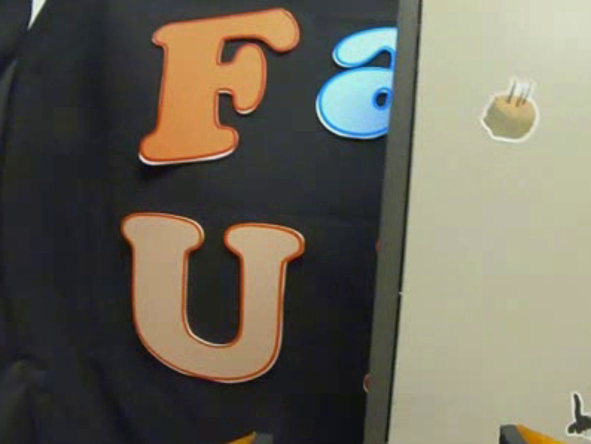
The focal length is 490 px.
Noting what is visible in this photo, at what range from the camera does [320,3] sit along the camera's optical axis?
2.820 feet

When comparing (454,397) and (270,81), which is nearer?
(454,397)

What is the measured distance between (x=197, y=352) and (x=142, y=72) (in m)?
0.621

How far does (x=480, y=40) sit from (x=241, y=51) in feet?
2.064

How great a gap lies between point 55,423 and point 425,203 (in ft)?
3.092

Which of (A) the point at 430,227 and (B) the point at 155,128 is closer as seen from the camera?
(A) the point at 430,227

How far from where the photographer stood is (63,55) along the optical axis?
2.993ft

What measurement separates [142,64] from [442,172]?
0.782 m

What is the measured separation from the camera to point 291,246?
0.809 m

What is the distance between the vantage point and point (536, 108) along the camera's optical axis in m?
0.308

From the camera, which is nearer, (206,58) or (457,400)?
(457,400)

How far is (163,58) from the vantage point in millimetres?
888

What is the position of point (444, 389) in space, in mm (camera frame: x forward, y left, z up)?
(309, -102, -137)

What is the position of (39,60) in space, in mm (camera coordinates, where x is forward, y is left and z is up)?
(911, 596, 401)

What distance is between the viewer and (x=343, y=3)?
2.802 ft

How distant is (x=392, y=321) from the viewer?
0.323 metres

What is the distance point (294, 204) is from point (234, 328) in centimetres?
27.0

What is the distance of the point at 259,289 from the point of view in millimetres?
815

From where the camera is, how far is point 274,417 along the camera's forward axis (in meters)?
0.807

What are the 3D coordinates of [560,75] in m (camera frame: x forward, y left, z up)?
(0.305, -0.197, 0.129)

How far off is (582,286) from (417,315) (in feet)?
0.406
